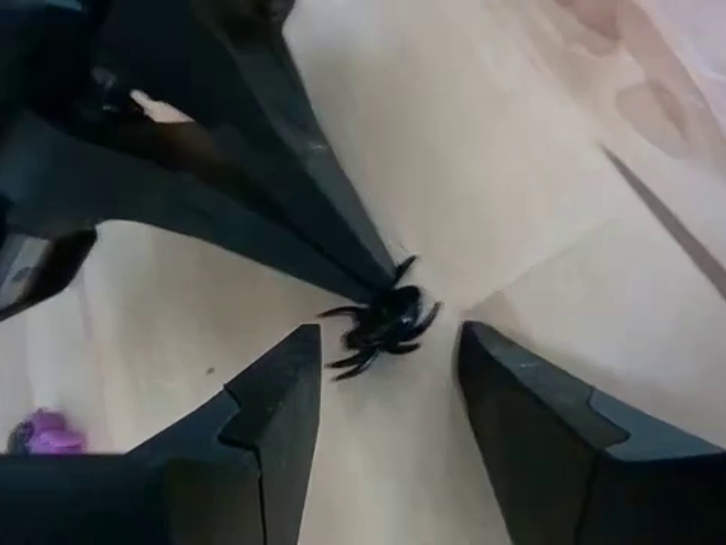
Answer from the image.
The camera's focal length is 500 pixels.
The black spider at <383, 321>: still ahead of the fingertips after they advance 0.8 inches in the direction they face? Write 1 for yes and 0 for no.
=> 0
